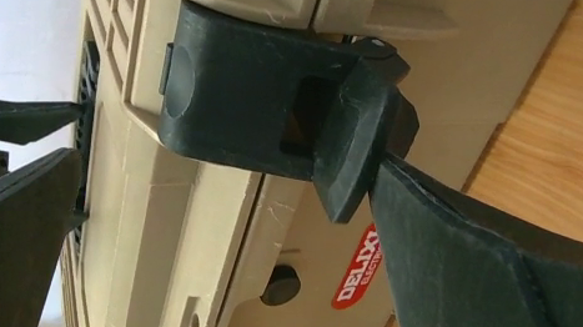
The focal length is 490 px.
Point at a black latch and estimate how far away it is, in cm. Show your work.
Position in the image: (291, 104)
Edge pixels: (161, 90), (411, 141)
Size in the image = sqrt((411 - 161)^2 + (141 - 90)^2) = 255 px
Real size: about 8.3 cm
Distance = focal length * real size / size in the image = 490 * 8.3 / 255 = 15.9 cm
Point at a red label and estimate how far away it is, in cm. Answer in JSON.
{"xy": [366, 260], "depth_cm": 28.7}
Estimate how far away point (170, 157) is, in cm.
19.5
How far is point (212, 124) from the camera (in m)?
0.156
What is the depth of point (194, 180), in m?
0.205
